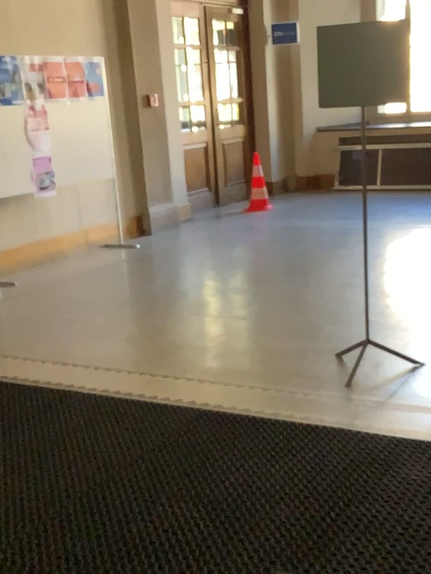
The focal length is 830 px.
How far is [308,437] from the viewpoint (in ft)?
12.2

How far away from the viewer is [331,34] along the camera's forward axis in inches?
168

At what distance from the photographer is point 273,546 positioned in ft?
9.24

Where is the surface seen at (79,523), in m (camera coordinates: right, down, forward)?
(-0.50, 0.88, 3.07)

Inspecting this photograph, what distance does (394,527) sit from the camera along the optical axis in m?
2.88

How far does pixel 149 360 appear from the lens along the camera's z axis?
16.2 feet

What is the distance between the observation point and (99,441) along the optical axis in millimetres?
3827

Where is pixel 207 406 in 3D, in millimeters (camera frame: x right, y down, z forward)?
(-39, 605, 4175)

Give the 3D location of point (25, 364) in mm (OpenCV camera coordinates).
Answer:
(-1134, 464, 5014)

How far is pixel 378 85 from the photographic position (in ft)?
13.8

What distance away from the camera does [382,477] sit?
3.27 metres

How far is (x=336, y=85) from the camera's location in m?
4.32
